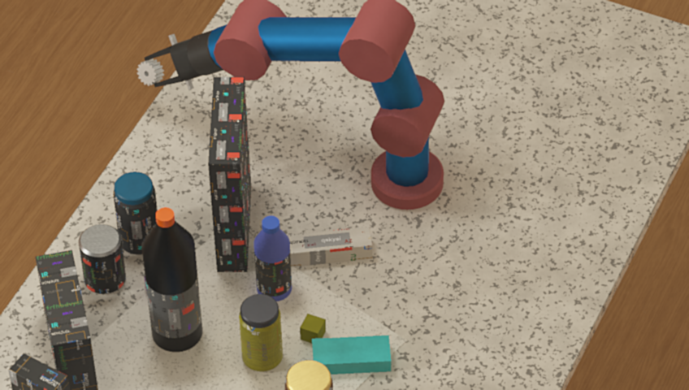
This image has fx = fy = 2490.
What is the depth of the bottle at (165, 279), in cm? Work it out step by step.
True size ≈ 8.8 cm
Endpoints: (145, 282), (198, 276)
Size in the image = √((198 - 145)² + (282 - 276)²) = 53 px
Distance from the camera = focal length · true size / size in the image = 2490 · 8.8 / 53 = 413.4 cm
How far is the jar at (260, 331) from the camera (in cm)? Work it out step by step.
True size ≈ 6.8 cm
Endpoints: (240, 333), (281, 331)
Size in the image = √((281 - 240)² + (333 - 331)²) = 41 px
Distance from the camera = focal length · true size / size in the image = 2490 · 6.8 / 41 = 413.0 cm
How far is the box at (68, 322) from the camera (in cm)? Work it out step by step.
True size ≈ 6.5 cm
Endpoints: (47, 326), (86, 319)
Size in the image = √((86 - 47)² + (326 - 319)²) = 40 px
Distance from the camera = focal length · true size / size in the image = 2490 · 6.5 / 40 = 404.6 cm
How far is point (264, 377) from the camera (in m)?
4.234
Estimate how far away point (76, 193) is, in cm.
548.6
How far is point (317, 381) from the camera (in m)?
4.085
